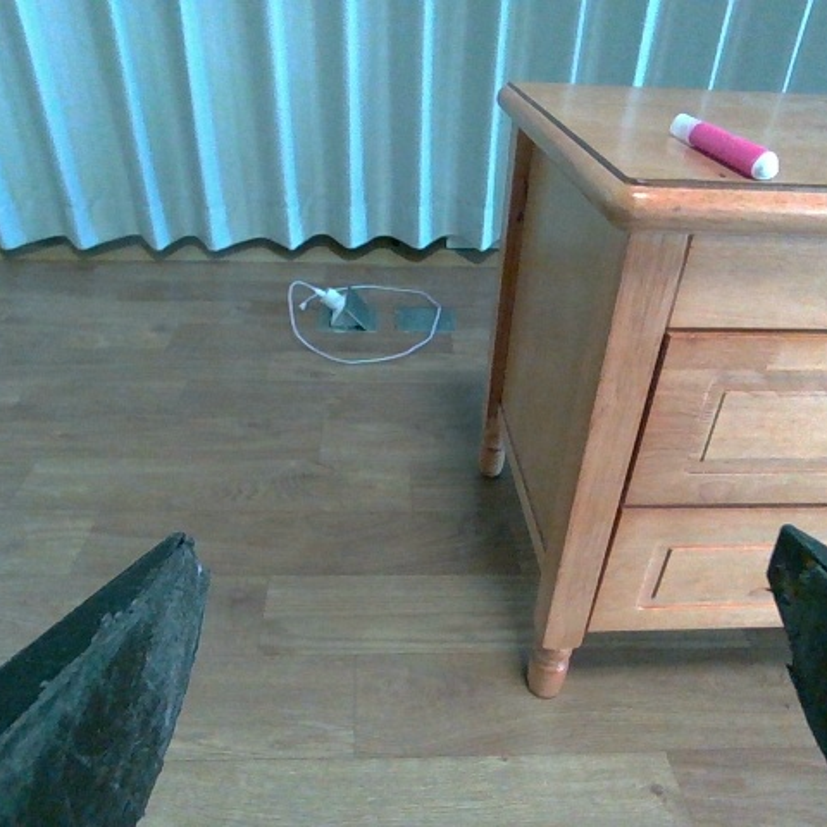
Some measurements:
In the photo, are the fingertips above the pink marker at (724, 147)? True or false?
false
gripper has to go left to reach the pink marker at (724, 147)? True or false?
false
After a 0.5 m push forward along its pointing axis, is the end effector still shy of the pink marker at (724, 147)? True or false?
false
